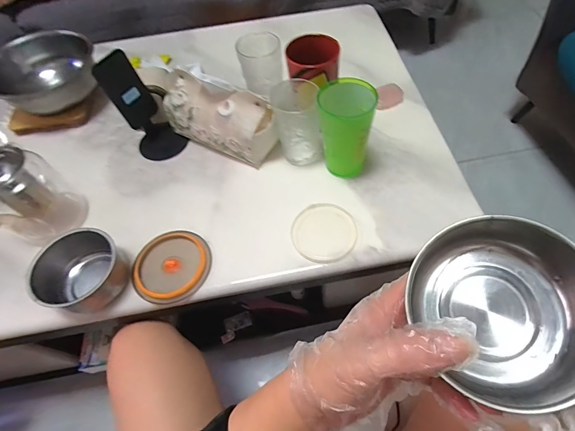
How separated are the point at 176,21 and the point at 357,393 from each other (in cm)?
130.9

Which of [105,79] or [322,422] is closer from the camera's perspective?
[322,422]

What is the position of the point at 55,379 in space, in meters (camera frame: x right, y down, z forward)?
(-0.497, 0.355, 0.789)

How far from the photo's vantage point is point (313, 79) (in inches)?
21.18

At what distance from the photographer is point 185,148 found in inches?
25.46

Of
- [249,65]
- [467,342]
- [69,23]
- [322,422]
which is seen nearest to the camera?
[467,342]

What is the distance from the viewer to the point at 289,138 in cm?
56.0

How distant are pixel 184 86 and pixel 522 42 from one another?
150.2 centimetres

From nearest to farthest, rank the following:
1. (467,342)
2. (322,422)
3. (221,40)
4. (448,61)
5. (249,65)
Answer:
1. (467,342)
2. (322,422)
3. (249,65)
4. (221,40)
5. (448,61)

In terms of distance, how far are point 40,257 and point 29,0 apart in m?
0.993

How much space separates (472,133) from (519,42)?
589 millimetres

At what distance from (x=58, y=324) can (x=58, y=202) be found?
7.56 inches

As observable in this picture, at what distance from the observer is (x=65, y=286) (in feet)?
1.760

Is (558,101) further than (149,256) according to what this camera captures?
Yes

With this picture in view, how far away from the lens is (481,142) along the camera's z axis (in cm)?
116.4

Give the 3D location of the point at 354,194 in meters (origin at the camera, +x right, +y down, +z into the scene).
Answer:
(0.113, -0.035, 0.562)

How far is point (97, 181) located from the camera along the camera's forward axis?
0.642 m

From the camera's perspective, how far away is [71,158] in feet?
2.261

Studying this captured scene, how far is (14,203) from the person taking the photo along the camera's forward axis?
50.9cm

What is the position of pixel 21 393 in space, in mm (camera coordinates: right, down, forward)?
(-571, 385, 797)

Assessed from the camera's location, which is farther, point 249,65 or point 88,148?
point 88,148

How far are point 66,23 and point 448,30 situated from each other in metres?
1.482

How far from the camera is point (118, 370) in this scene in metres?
0.509
